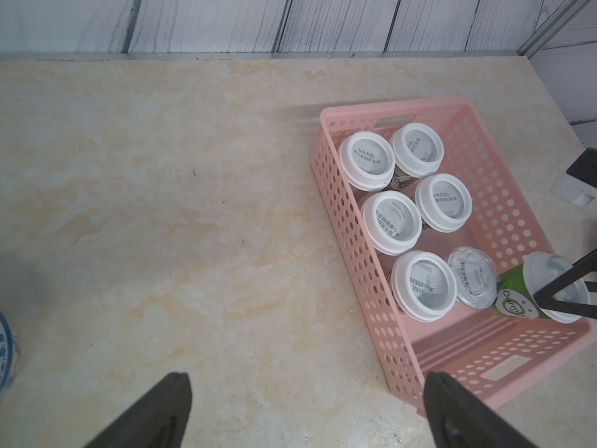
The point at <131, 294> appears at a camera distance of 26.0 cm.
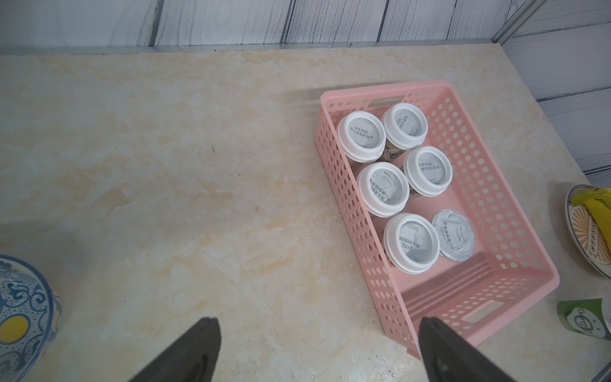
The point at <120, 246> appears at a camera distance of 25.3 cm.
